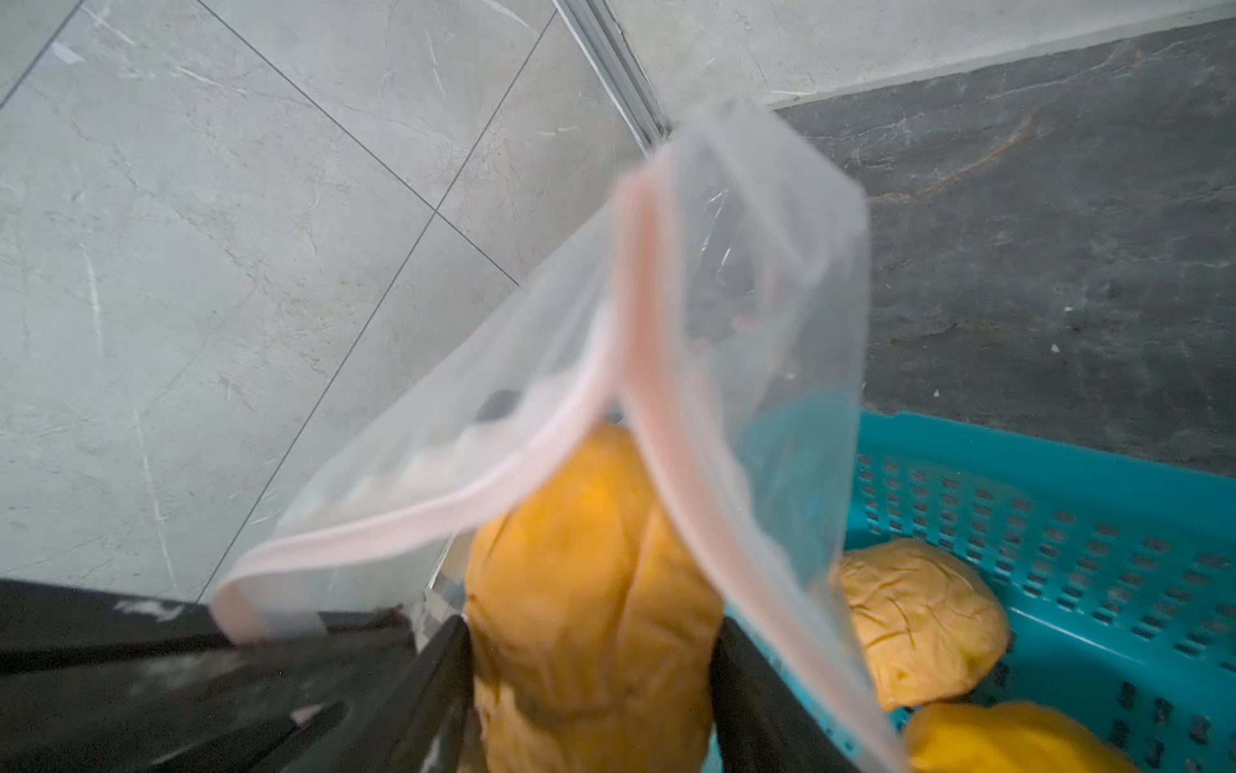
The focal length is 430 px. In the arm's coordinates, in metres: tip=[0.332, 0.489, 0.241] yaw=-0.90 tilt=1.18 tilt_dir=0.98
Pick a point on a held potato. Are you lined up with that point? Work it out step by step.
Held potato: pixel (590, 534)
Going straight down, the gripper lands at: (598, 634)
Gap right in the image ~ 0.014 m
Gap up in the image ~ 0.012 m
Image right, in the arm's axes = (cos(yaw), sin(yaw)) = (cos(-0.90), sin(-0.90)) = (0.622, -0.783)
Image up, in the arm's axes = (-sin(yaw), cos(yaw)) = (0.783, 0.622)
Move = gap right * image right + gap up * image up = 0.014 * (0.622, -0.783) + 0.012 * (0.783, 0.622) = (0.018, -0.003) m
Target = tip + move = (0.332, 0.489) + (0.018, -0.003) = (0.350, 0.486) m
Distance to move = sqrt(0.018**2 + (-0.003)**2) = 0.018 m
Lined up (within 0.02 m)? 0.018 < 0.02, so yes
